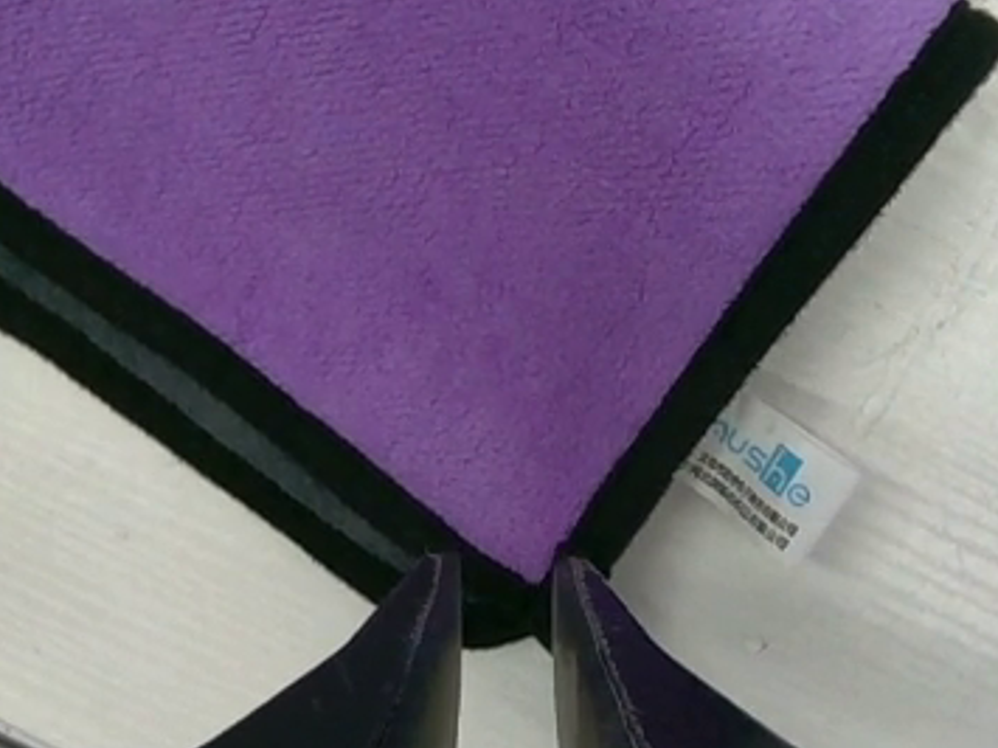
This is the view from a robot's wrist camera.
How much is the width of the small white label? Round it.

3 cm.

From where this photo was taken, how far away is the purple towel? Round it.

19 cm.

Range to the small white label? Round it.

20 cm.

